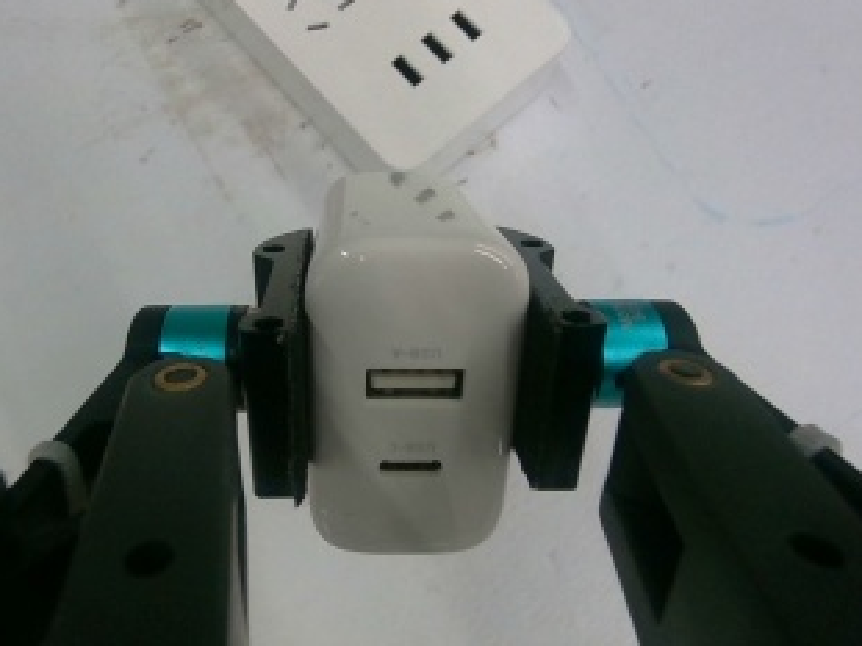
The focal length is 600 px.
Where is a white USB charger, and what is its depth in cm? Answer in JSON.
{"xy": [414, 367], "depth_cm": 9.0}
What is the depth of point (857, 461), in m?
0.216
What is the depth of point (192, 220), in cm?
23.0
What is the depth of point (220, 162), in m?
0.235
